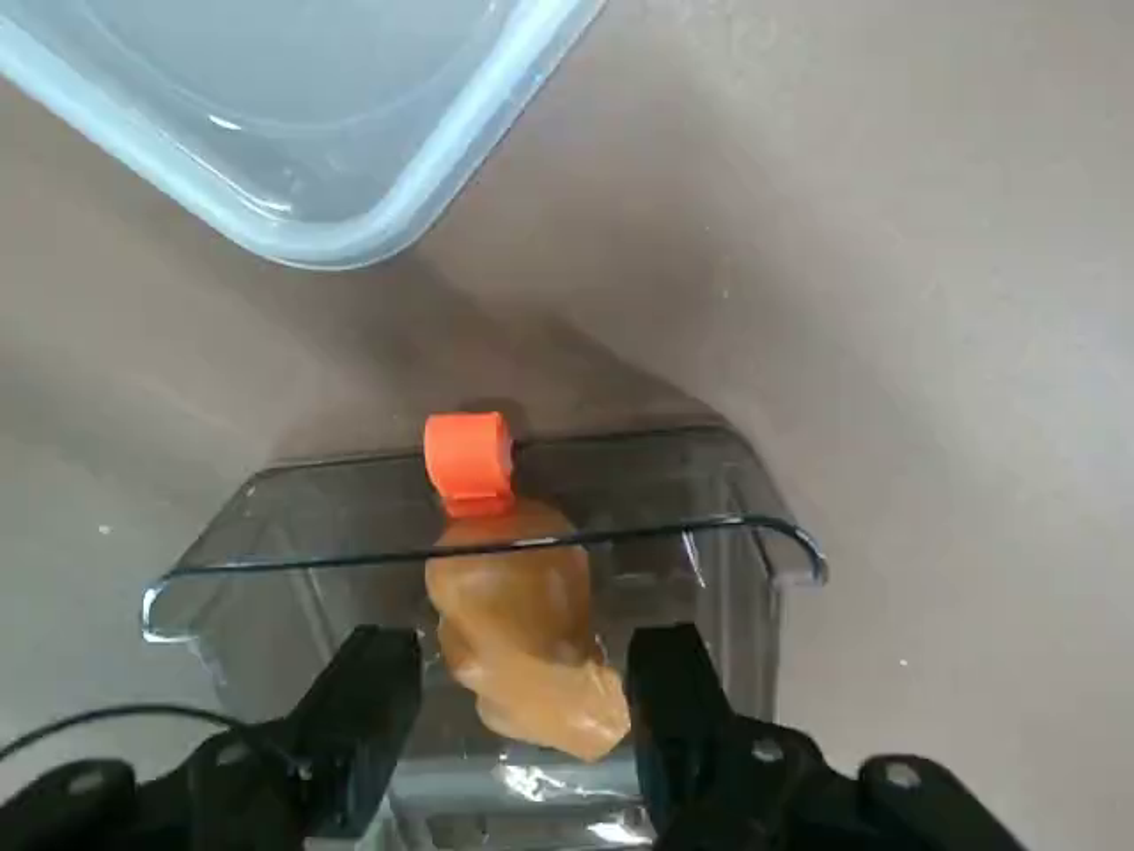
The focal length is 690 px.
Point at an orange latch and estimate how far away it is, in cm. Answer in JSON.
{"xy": [468, 454], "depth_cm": 13.5}
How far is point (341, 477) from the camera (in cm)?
16.2
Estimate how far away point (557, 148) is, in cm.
13.4
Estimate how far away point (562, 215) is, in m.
0.140
